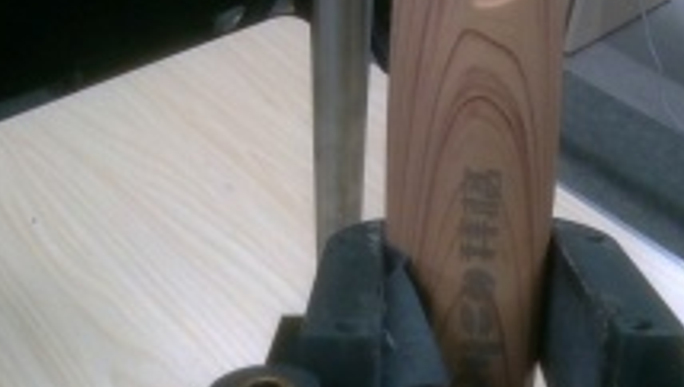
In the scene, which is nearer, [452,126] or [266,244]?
[452,126]

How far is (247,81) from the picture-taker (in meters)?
0.649

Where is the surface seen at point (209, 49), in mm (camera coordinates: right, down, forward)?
(-125, -137, 686)

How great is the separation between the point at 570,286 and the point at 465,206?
1.7cm

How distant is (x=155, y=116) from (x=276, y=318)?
0.238 metres

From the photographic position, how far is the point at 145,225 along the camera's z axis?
1.707 ft

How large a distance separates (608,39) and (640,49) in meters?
0.098

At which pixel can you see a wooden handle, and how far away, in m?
(477, 215), 0.088 m

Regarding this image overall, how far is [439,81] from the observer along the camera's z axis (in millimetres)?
85

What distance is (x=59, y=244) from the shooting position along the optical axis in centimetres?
50.6

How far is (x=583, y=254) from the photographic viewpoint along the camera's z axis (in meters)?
0.087

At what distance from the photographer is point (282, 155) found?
57.9 centimetres

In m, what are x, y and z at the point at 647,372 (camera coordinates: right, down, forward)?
(0.032, 0.019, 0.070)

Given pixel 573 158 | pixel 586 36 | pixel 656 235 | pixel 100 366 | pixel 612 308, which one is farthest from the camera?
pixel 586 36

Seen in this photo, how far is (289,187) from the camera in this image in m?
0.552

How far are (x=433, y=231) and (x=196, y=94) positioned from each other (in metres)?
0.569

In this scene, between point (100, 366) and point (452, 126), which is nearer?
point (452, 126)

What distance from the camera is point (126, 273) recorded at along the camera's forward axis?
488mm
